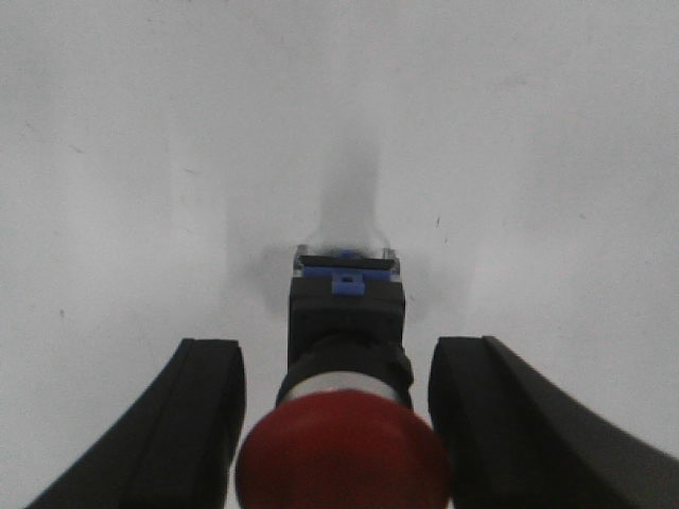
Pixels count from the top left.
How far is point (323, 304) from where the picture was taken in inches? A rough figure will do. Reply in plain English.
The camera is separated from point (323, 304) by 5 inches.
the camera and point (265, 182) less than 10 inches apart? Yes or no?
Yes
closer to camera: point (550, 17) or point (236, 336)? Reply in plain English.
Out of point (550, 17) and point (236, 336), closest to the camera is point (550, 17).
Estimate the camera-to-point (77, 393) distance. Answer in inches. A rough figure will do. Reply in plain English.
The camera is separated from point (77, 393) by 7 inches.
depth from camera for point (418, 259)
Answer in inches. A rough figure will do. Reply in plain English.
Point (418, 259) is at a depth of 7 inches.
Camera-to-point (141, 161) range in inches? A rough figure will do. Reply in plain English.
Point (141, 161) lies at roughly 6 inches from the camera.
